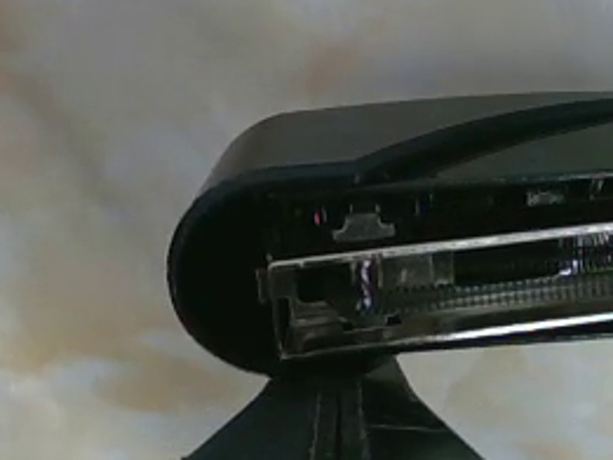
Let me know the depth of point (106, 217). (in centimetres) 16.6
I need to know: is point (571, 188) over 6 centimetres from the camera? Yes.
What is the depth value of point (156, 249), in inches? 6.6
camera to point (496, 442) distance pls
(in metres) 0.171
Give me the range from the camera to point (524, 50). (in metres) 0.138
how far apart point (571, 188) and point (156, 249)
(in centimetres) 8.0
